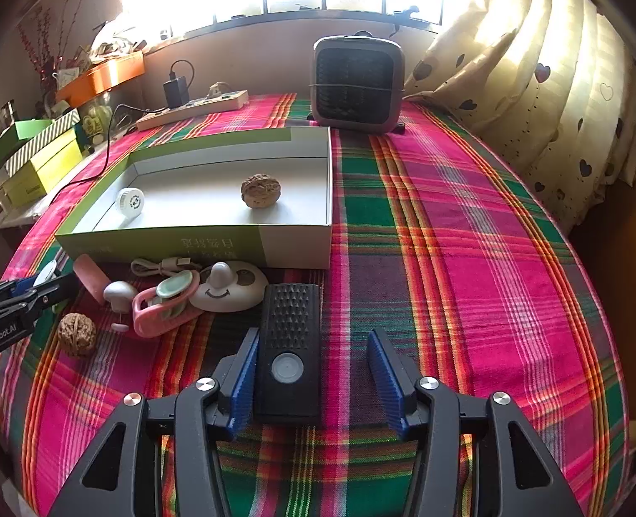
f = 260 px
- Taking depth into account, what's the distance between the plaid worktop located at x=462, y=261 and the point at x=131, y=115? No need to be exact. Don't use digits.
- Eighty-one centimetres
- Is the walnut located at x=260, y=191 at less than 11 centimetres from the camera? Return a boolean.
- False
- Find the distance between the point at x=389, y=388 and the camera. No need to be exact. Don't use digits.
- Eight centimetres
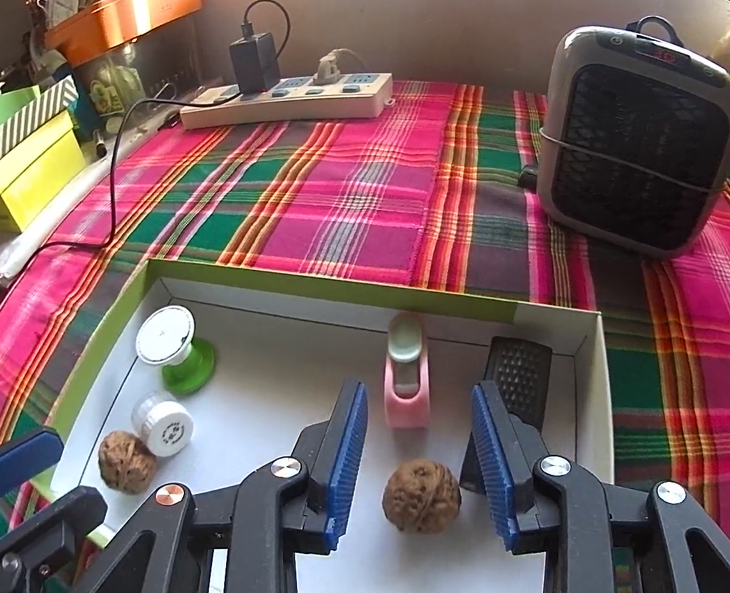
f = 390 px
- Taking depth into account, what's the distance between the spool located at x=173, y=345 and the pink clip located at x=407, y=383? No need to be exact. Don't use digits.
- Eleven centimetres
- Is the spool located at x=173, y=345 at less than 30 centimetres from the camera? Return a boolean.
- True
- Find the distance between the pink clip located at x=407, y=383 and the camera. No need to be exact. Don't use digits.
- Fifteen centimetres
